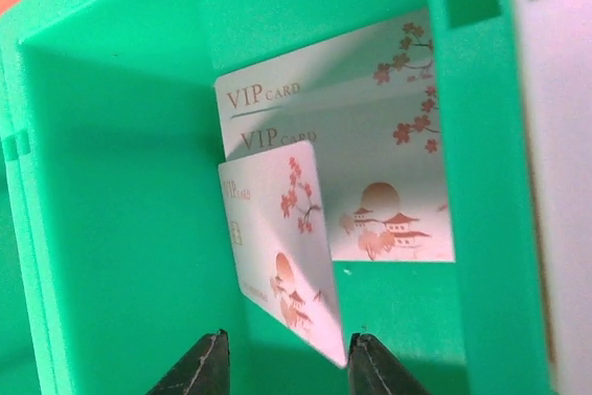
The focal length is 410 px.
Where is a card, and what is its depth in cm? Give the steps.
Position in the image: (355, 93)
Endpoints: (321, 42), (346, 259)
Apparent span = √((346 − 321)² + (259 − 42)²) = 218 px
Physical span ≈ 7.2 cm
Distance from the camera = focal length × physical span / apparent span = 410 × 7.2 / 218 = 13.5 cm
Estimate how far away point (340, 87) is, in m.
0.132
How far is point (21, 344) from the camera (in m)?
0.209
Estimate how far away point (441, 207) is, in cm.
12.3
